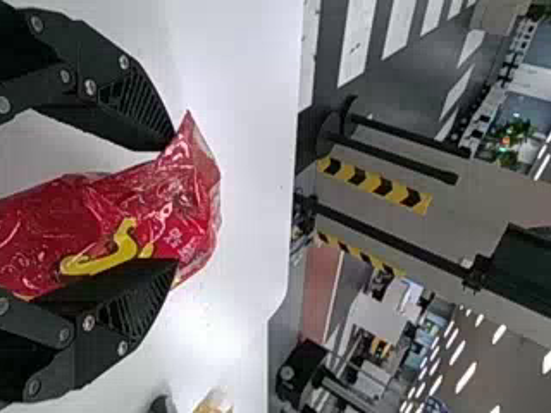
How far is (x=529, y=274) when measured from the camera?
4.508 feet

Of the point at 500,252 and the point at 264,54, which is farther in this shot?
the point at 500,252

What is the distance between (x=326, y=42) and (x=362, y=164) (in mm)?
881

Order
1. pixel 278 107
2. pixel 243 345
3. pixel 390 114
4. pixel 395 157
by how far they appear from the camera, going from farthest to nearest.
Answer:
pixel 390 114 → pixel 395 157 → pixel 243 345 → pixel 278 107

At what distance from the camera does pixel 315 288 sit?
378.4 centimetres

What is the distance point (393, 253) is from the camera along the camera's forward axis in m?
2.57

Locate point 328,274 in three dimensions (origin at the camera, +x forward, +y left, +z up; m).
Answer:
(3.940, -0.560, -0.721)

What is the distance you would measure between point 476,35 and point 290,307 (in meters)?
5.76

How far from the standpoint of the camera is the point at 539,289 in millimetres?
1358

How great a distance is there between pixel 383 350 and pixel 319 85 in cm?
801.5

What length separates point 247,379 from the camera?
3.075 feet

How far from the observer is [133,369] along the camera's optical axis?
0.44 meters

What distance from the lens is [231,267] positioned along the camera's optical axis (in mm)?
540

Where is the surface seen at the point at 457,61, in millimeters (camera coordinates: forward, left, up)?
(5617, -2827, 2270)

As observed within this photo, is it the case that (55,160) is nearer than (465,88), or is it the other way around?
(55,160)

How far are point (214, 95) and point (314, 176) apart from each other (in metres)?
2.29

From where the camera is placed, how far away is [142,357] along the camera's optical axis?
1.457ft
